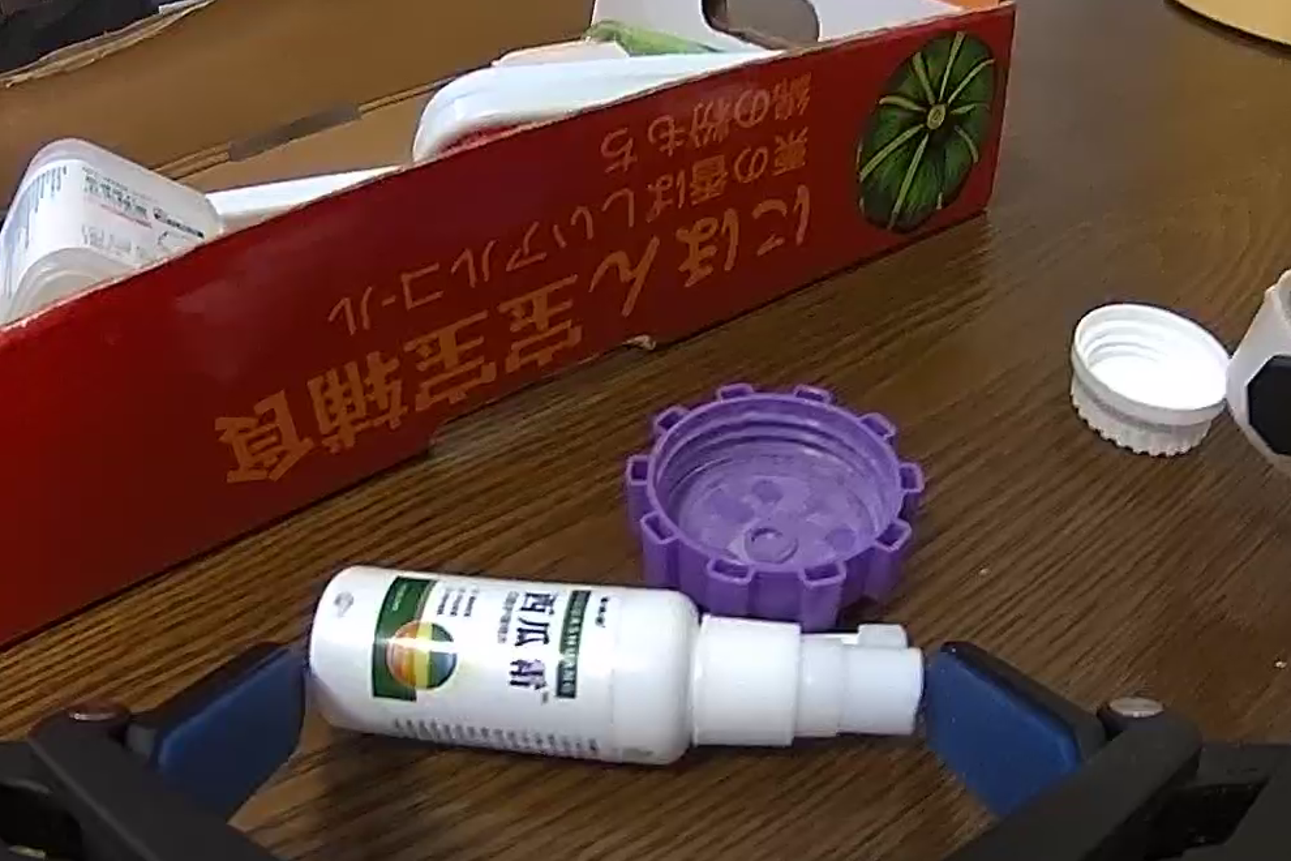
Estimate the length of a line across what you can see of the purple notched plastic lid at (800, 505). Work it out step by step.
Physical size ≈ 5.3 cm
Opposite edges: (624, 477), (912, 524)
Size in the image = √((912 - 624)² + (524 - 477)²) = 292 px
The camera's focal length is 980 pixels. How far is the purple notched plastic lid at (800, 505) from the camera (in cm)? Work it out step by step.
Depth = focal length × physical size / size in the image = 980 × 5.3 / 292 = 17.8 cm
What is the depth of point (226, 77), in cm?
35.2
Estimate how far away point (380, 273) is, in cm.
18.5
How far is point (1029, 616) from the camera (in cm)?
17.3
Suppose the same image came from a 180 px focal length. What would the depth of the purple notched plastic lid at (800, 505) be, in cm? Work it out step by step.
Depth = focal length × physical size / size in the image = 180 × 5.3 / 292 = 3.3 cm
